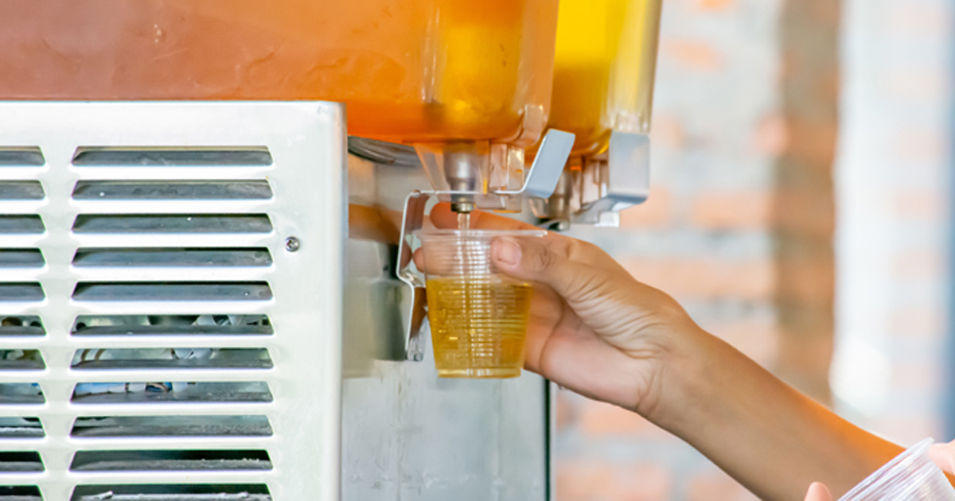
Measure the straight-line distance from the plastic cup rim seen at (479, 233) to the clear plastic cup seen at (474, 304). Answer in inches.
1.6 inches

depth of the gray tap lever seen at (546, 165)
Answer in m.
0.616 metres

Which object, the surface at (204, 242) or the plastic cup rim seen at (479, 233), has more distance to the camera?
The plastic cup rim seen at (479, 233)

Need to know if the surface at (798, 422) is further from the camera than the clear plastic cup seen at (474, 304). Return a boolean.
True

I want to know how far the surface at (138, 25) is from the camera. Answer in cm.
53.8 centimetres

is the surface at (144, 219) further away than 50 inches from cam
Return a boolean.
False

